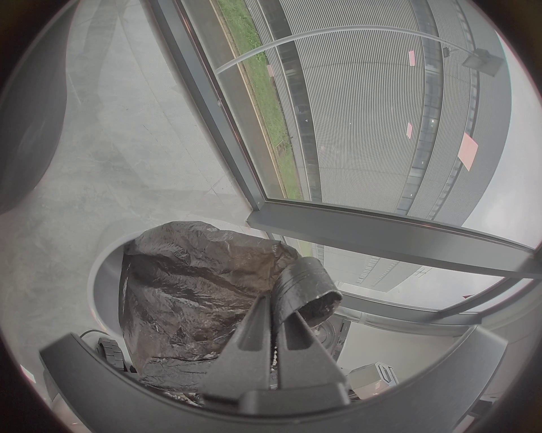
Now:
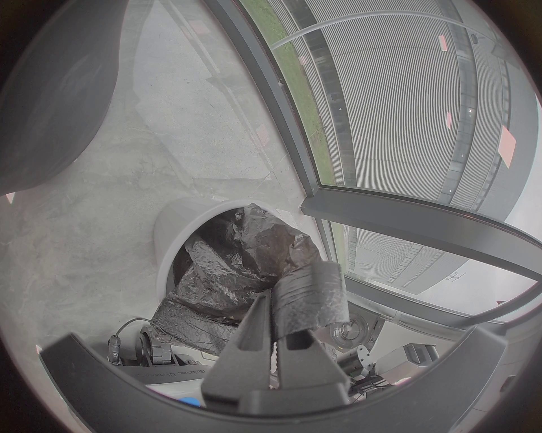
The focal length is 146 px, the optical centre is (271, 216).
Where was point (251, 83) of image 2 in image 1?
[190, 104]
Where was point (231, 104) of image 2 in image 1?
[168, 126]
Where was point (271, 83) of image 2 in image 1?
[210, 104]
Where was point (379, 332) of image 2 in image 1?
[346, 333]
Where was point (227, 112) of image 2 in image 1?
[163, 136]
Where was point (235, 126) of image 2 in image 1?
[171, 149]
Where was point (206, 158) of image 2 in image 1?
[142, 181]
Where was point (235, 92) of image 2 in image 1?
[173, 114]
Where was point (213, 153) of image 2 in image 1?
[149, 176]
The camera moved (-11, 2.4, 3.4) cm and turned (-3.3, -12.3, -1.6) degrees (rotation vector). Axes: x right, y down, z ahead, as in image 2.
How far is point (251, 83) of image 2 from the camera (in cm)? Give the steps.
Same point in image 1: (190, 104)
Lens distortion: too large to triangulate
Depth ≈ 36.9 cm
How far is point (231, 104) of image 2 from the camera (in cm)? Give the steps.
Same point in image 1: (168, 126)
Lens distortion: too large to triangulate
Depth ≈ 34.9 cm
